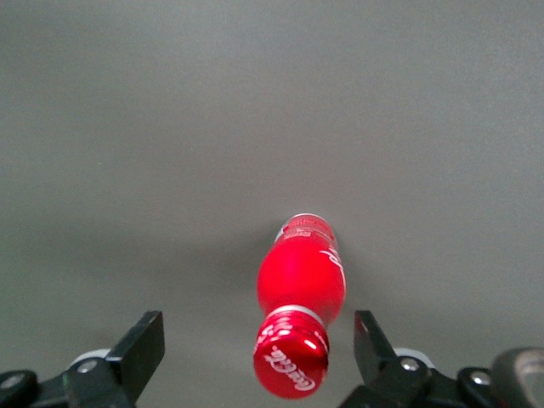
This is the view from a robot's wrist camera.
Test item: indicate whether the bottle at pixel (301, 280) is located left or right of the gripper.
Right
